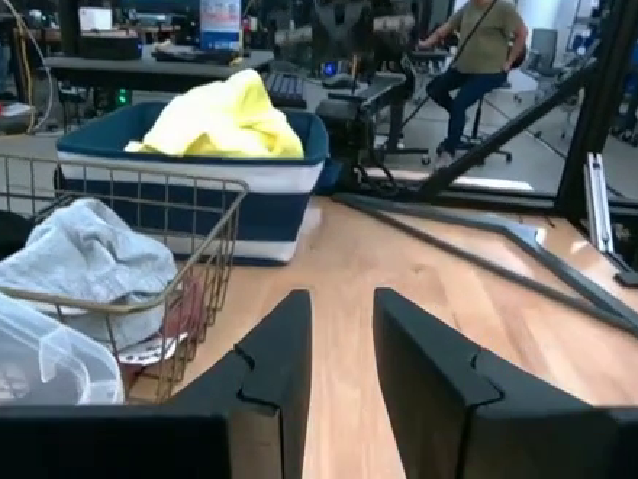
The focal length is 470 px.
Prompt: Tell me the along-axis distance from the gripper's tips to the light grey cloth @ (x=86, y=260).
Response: approx. 225 mm

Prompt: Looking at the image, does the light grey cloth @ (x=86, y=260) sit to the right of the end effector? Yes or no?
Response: no

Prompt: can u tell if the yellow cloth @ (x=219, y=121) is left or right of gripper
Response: left

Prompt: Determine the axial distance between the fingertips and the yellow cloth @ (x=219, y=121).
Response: approx. 416 mm

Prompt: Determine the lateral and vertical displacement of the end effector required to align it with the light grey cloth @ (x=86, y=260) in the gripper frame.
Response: 168 mm left, then 92 mm down

